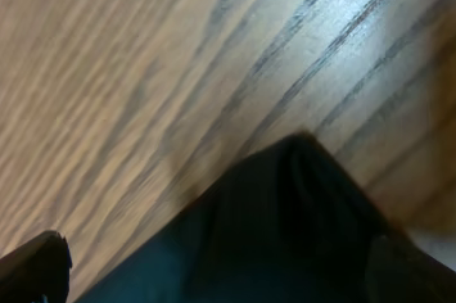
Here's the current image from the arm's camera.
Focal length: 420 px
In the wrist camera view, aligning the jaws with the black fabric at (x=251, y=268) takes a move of 1.0 cm to the right and 2.8 cm down.
